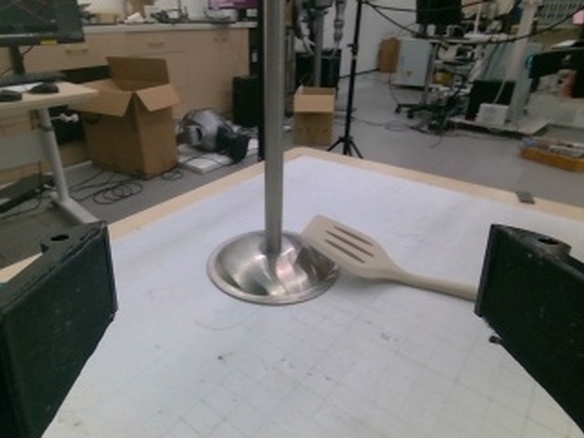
in the picture how much farther away the surface at (103, 181) is than the surface at (318, 311)

186.5 centimeters

distance from camera to the surface at (407, 365)?

34.9 centimeters

What distance separates the surface at (216, 84) from the camera?

317.9 centimeters

Quick one: depth of the surface at (302, 344)?

36.2 centimeters

